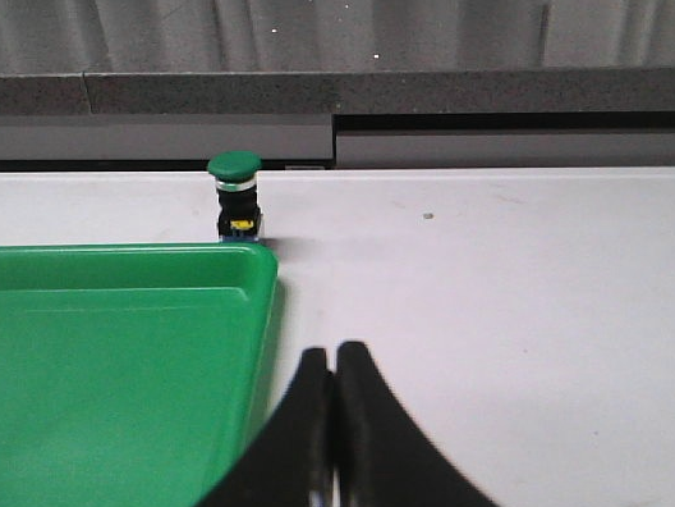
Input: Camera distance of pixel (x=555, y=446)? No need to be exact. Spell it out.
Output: thirty-two centimetres
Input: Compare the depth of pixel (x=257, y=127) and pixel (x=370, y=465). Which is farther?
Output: pixel (x=257, y=127)
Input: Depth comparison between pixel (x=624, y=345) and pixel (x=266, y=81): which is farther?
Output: pixel (x=266, y=81)
